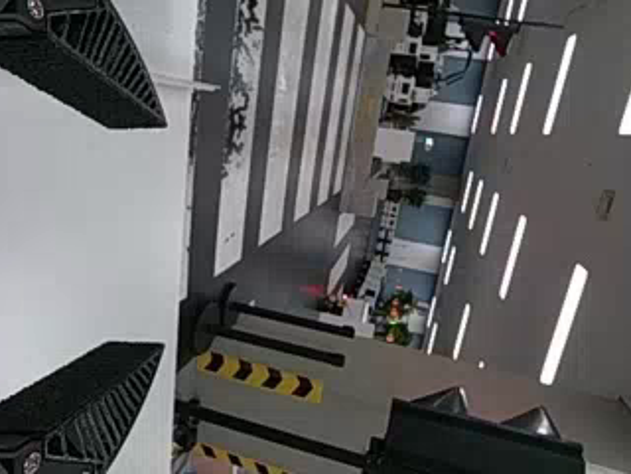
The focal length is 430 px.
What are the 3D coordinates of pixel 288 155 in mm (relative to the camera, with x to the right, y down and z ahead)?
(-225, -695, 3631)

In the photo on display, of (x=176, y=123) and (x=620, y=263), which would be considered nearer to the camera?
(x=176, y=123)

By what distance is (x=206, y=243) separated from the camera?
8.081ft

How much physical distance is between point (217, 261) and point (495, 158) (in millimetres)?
7861

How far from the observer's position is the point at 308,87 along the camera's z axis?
3.78 meters

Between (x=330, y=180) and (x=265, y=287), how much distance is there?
2.23 metres

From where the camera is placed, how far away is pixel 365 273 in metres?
12.71

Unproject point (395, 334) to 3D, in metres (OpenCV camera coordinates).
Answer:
(1.978, 2.422, 10.606)

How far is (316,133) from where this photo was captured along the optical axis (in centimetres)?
437.3

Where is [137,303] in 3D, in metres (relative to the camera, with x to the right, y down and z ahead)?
(-0.246, 0.091, 0.588)

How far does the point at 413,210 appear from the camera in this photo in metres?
14.52

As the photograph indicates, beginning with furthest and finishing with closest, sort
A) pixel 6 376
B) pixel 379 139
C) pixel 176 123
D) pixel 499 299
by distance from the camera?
pixel 379 139, pixel 499 299, pixel 176 123, pixel 6 376

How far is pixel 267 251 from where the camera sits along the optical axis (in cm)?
359.0

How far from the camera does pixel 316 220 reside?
5262 mm

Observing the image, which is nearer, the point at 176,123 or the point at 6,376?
the point at 6,376

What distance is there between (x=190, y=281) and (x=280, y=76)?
1.62 m

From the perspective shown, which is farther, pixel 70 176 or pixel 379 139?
pixel 379 139

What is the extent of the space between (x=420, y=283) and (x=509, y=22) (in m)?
10.12

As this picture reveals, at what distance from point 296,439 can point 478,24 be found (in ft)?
19.01

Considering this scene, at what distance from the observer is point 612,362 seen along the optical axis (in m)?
2.99

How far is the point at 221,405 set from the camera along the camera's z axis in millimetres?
2650

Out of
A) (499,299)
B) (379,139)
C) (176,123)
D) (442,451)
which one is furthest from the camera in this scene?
(379,139)

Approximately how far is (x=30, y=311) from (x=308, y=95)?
3.68 m
